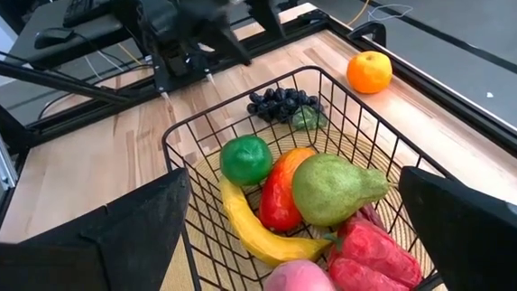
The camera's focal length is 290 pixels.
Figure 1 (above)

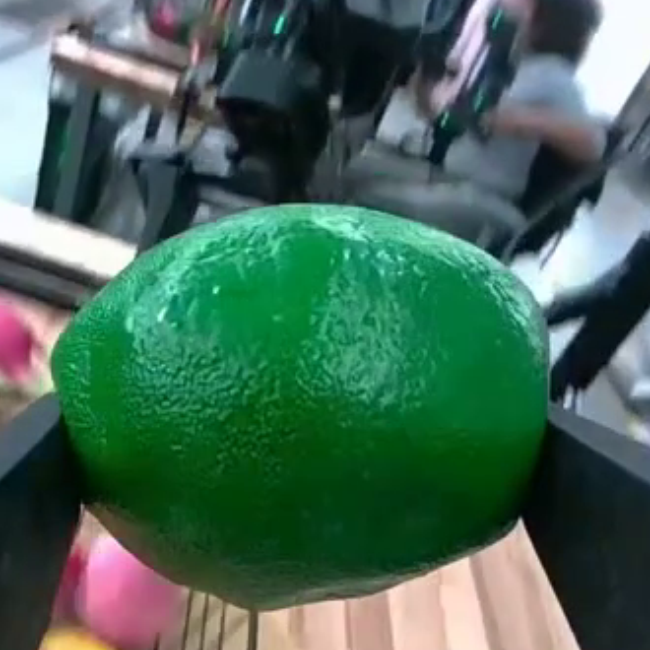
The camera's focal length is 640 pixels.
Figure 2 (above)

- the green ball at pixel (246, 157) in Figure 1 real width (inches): 3
